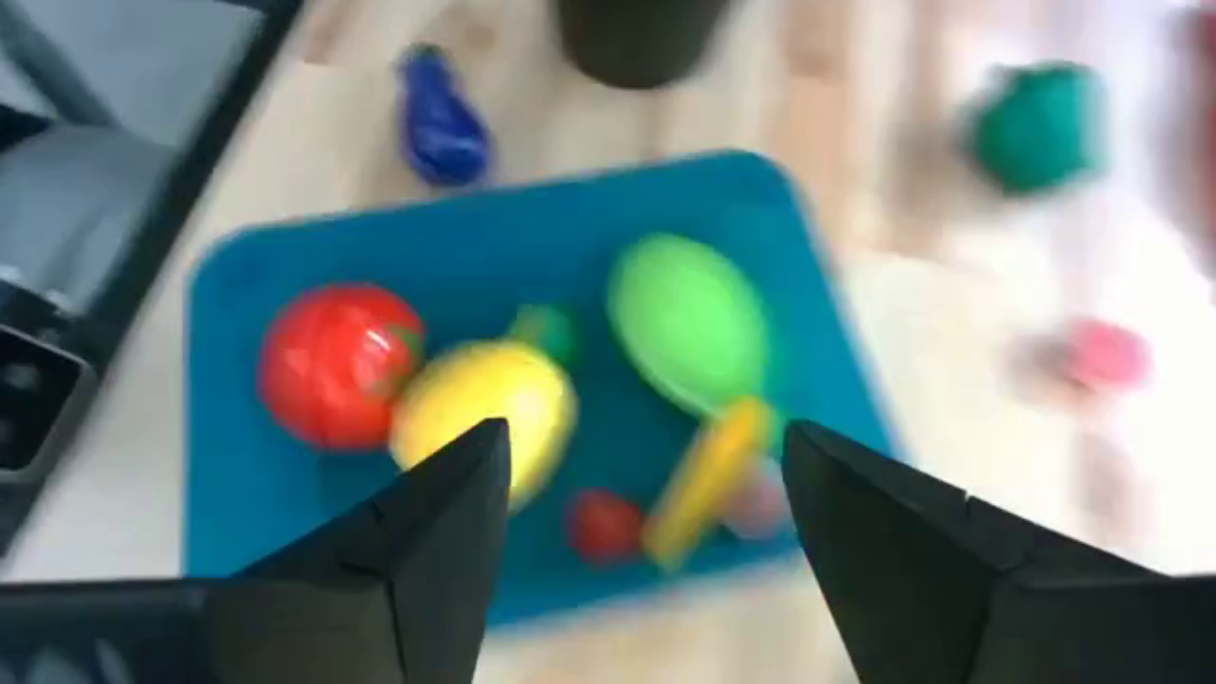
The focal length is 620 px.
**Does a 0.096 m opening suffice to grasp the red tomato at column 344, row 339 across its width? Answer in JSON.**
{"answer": true}

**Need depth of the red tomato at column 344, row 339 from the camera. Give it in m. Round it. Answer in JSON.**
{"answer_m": 0.19}

